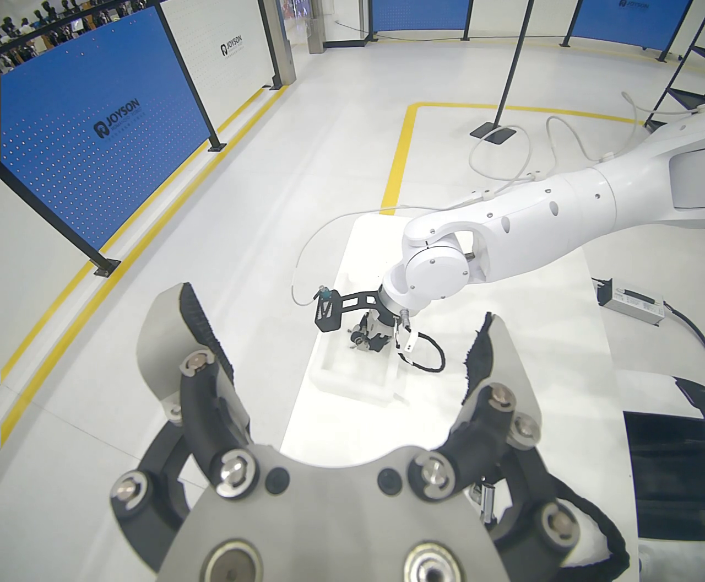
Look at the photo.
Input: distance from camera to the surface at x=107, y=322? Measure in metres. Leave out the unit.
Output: 1.462
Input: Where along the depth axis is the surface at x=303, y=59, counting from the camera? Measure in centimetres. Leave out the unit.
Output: 384.1
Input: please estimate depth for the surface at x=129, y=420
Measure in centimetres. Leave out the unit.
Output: 113.3
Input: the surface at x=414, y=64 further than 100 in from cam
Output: yes
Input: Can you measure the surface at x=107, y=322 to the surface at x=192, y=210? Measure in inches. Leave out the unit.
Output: 38.1
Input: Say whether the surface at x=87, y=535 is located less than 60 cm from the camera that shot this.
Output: no
